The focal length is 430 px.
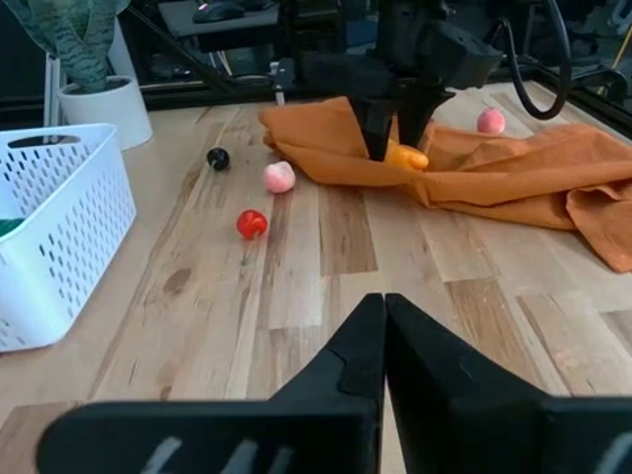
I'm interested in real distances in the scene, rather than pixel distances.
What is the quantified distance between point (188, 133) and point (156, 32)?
193 mm

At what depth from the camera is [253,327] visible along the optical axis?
29.0 centimetres

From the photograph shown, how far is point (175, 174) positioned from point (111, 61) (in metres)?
0.264

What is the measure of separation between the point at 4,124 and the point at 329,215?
1.988ft

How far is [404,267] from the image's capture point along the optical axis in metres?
0.323

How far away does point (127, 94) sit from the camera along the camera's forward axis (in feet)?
1.843

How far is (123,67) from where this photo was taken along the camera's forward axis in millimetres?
649

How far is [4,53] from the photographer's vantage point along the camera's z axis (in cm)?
73.4

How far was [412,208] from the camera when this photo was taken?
1.272 ft

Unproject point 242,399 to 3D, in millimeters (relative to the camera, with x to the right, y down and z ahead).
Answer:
(-41, 92, 245)

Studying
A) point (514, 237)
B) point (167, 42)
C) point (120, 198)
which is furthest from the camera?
point (167, 42)

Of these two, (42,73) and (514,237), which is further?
(42,73)

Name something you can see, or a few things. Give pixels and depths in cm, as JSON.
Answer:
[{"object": "cloth", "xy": [485, 188], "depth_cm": 35.0}]

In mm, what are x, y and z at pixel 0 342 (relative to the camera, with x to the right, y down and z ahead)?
(-201, 68, 283)

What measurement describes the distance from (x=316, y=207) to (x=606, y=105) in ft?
1.378

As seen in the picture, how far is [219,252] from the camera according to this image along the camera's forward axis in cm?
36.4

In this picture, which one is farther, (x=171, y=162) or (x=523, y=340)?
(x=171, y=162)

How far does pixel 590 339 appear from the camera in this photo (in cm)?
25.1
